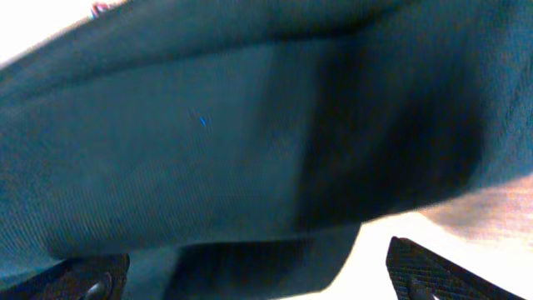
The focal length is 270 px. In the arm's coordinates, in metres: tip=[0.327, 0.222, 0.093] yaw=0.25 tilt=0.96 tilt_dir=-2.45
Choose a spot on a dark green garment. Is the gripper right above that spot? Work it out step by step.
Dark green garment: at (391, 129)
Spot straight below the gripper: (348, 185)
Gap right in the picture ≈ -0.003 m
Gap up in the picture ≈ 0.016 m
Picture right, in the arm's axes = (cos(yaw), sin(yaw)) = (cos(0.25), sin(0.25)) = (0.969, 0.247)
Picture up, in the arm's axes = (-sin(yaw), cos(yaw)) = (-0.247, 0.969)
Move = gap right × picture right + gap up × picture up = -0.003 × (0.969, 0.247) + 0.016 × (-0.247, 0.969) = (-0.007, 0.015) m
New position = tip + move = (0.327, 0.222) + (-0.007, 0.015) = (0.320, 0.237) m
Distance to move = √((-0.007)² + 0.015²) = 0.017 m
Lined up (within 0.02 m)? 0.017 < 0.02, so yes
